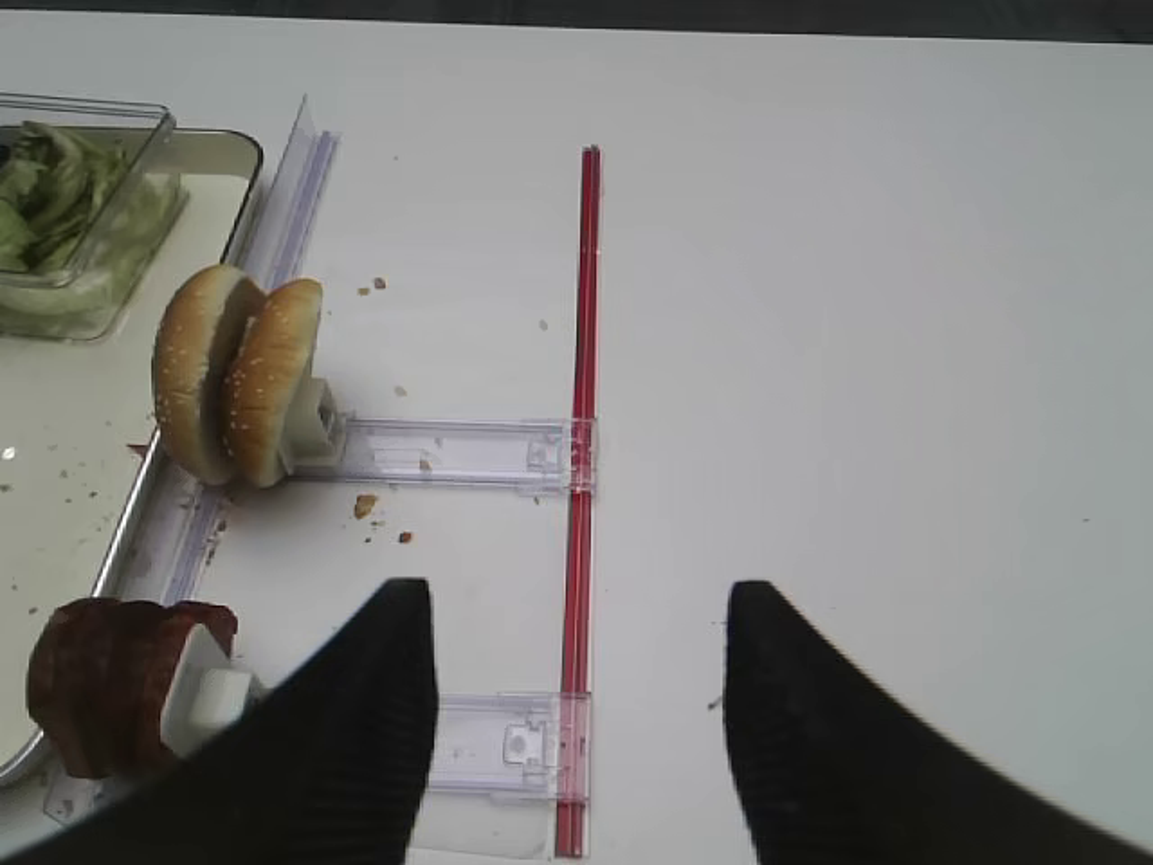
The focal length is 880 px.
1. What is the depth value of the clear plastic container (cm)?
~48.0 cm
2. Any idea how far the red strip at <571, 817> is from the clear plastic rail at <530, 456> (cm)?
~15.5 cm
